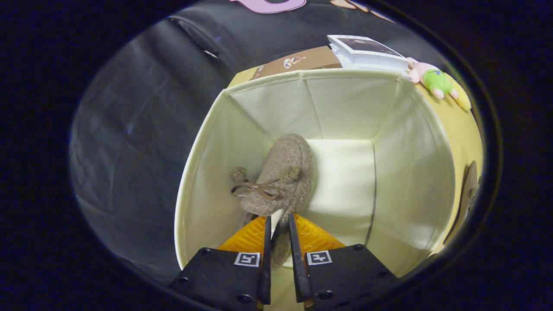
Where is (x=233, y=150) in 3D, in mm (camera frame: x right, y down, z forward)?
(-59, -15, 172)

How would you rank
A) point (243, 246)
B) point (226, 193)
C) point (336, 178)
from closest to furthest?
1. point (243, 246)
2. point (226, 193)
3. point (336, 178)

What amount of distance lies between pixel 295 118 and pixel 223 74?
2.577 ft

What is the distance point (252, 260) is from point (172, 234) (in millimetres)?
704

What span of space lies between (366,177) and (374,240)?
0.110m

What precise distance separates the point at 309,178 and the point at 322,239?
0.086 m

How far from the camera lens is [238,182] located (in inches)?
6.88

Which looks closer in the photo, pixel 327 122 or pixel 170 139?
pixel 327 122

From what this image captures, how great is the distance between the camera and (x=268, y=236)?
97 mm

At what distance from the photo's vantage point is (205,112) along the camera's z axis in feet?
2.036

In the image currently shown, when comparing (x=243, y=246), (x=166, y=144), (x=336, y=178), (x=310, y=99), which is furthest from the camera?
(x=166, y=144)

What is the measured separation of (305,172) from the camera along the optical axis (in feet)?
0.529

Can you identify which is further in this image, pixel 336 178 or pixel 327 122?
pixel 336 178

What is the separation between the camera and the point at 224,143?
0.158m

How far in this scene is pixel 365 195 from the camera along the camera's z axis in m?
0.179

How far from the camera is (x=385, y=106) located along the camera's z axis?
0.112m

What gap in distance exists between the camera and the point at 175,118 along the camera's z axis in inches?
18.61

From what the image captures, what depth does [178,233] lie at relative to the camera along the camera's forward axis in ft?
0.310

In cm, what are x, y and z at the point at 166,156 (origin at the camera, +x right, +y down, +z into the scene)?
(-47.8, -2.4, 45.9)

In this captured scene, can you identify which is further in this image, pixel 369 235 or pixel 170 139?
pixel 170 139

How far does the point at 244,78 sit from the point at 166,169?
55.9 cm

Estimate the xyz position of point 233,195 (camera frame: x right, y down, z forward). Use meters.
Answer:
(-0.061, 0.051, 0.172)

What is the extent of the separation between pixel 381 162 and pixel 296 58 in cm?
37.6
